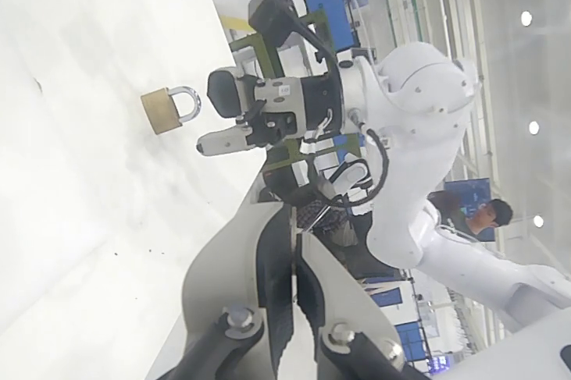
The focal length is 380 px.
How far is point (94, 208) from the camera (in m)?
0.309
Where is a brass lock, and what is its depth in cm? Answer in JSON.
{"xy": [159, 104], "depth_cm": 41.2}
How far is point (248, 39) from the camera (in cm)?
182.5
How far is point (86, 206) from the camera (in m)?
0.299
